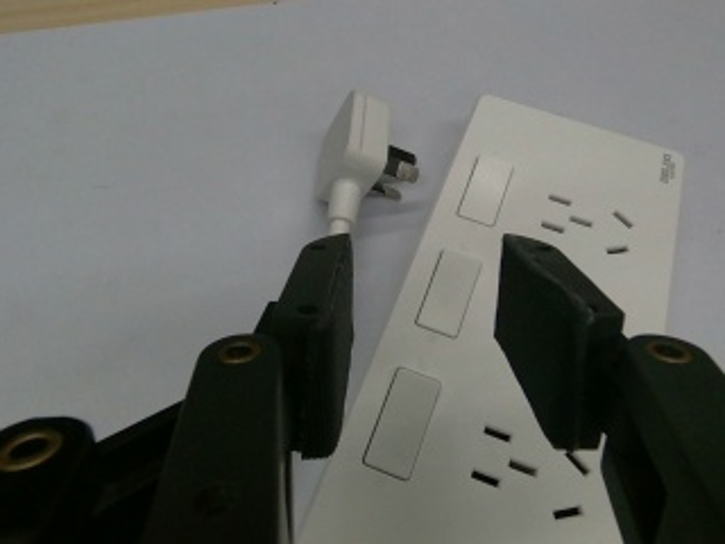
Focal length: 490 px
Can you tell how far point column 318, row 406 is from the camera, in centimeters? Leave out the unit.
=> 8.0
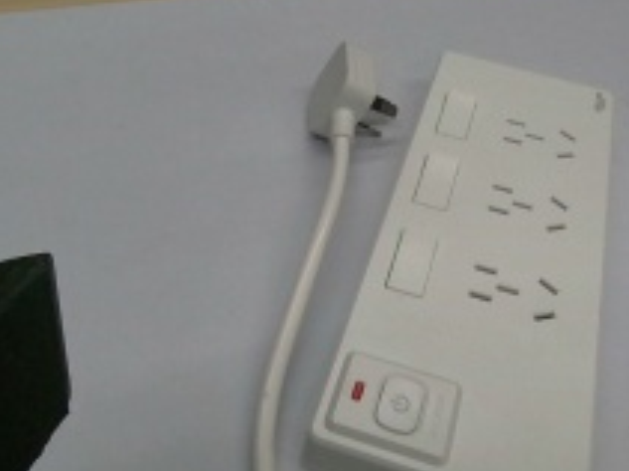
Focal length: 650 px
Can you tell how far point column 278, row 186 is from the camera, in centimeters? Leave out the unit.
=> 29.3
